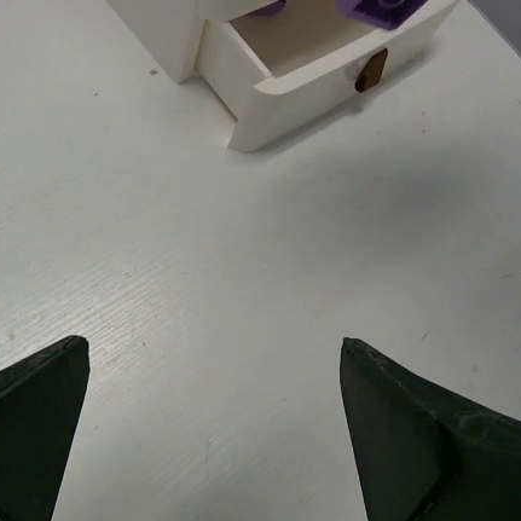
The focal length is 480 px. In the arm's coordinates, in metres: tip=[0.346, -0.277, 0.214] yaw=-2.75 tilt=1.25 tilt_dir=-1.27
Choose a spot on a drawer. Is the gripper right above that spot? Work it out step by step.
Drawer: at (308, 41)
Where the gripper would land: (149, 413)
Offset right in the picture ≈ 0.130 m
Offset up in the picture ≈ 0.355 m
Picture right, in the arm's axes = (cos(yaw), sin(yaw)) = (cos(-2.75), sin(-2.75)) = (-0.924, -0.382)
Picture up, in the arm's axes = (-sin(yaw), cos(yaw)) = (0.382, -0.924)
Move = offset right × picture right + offset up × picture up = 0.130 × (-0.924, -0.382) + 0.355 × (0.382, -0.924) = (0.015, -0.378) m
Target = tip + move = (0.346, -0.277) + (0.015, -0.378) = (0.361, -0.655) m
Distance to move = √(0.015² + (-0.378)²) = 0.378 m
Lined up (within 0.02 m)? 0.378 ≥ 0.02, so no
